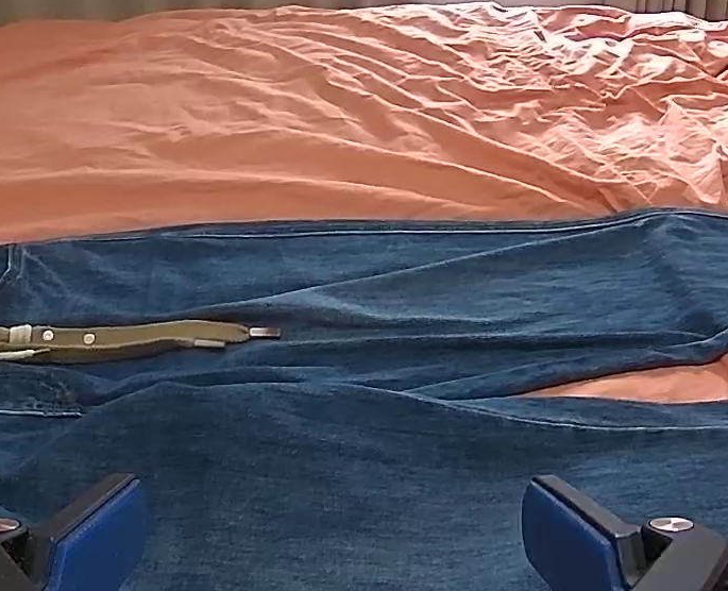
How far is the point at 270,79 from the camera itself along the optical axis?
1.018 m

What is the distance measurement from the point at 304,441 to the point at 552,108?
0.657 metres

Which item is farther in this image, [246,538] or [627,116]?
[627,116]

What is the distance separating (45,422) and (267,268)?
0.237m

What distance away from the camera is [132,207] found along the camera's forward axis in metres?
0.729

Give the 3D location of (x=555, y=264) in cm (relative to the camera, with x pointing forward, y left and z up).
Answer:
(68.5, -16.8, 2.7)

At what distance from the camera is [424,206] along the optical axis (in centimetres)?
75.3

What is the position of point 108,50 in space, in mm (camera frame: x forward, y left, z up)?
(1105, 378, 367)

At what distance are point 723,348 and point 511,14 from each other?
86.4cm

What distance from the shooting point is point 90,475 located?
44.2 cm

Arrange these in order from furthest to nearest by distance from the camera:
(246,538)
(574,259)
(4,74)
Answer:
(4,74) → (574,259) → (246,538)

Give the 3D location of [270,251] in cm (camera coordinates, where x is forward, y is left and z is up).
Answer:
(67.5, 8.0, 3.8)

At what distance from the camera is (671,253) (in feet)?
2.260

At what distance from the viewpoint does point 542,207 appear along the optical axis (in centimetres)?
75.9

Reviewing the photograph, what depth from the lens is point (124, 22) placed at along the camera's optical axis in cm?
124.8

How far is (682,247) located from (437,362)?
0.289 meters

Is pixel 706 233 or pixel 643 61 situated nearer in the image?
pixel 706 233

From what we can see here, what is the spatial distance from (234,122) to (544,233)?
37.9cm

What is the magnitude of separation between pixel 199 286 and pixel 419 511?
0.275 meters

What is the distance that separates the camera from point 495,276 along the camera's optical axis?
66.7cm

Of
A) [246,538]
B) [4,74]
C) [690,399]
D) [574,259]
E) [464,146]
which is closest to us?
[246,538]

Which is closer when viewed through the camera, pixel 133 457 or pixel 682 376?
pixel 133 457

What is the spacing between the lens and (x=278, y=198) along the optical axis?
750 millimetres
